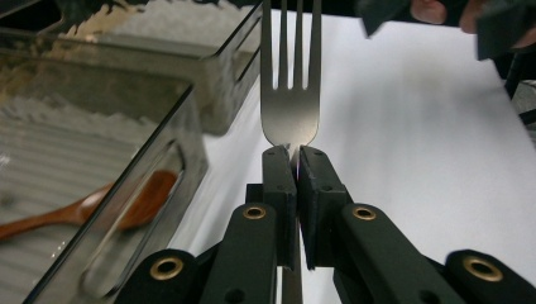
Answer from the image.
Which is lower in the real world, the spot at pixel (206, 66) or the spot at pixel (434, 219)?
The spot at pixel (434, 219).
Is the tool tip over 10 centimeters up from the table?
No.
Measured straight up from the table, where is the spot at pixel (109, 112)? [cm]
3.4 centimeters.
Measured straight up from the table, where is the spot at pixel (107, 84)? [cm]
6.1 centimeters.
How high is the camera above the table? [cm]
17.5 centimeters.
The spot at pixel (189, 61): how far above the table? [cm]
7.2 centimeters.
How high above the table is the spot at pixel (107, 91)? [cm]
5.5 centimeters.
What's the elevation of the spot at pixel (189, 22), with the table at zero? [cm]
2.4 centimeters.
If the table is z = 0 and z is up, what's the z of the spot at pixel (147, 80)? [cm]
7.1 centimeters.
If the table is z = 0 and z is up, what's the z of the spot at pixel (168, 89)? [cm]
6.7 centimeters.
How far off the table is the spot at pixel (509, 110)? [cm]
0.0 centimeters.
